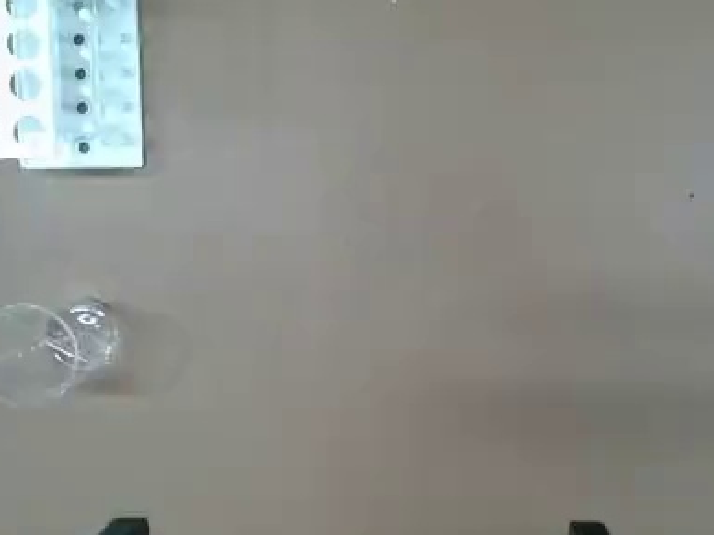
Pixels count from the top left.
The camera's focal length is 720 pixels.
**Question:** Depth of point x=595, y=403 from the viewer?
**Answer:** About 61.1 cm

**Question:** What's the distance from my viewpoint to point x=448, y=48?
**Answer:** About 60.4 cm

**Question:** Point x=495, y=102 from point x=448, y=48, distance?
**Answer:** About 6.0 cm

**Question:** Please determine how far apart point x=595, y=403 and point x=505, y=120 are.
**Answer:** About 25.8 cm

